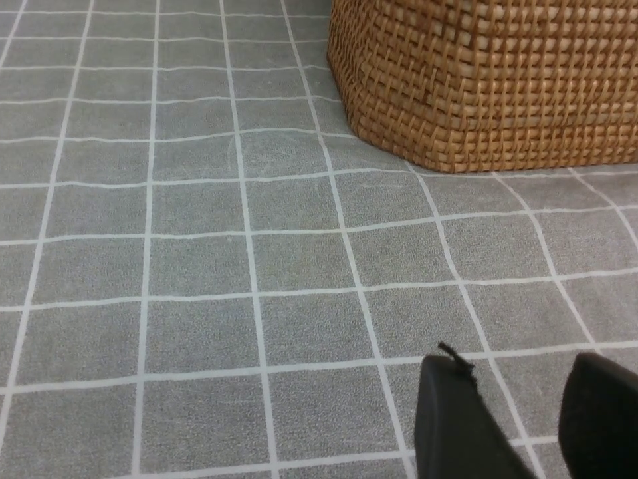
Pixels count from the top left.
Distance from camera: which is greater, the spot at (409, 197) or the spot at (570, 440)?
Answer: the spot at (409, 197)
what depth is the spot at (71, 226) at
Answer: 28.8 centimetres
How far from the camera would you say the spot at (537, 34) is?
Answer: 30.1 centimetres
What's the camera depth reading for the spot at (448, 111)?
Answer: 32.5 centimetres
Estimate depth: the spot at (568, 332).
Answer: 27.4 centimetres
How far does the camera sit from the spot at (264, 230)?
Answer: 30.1 centimetres
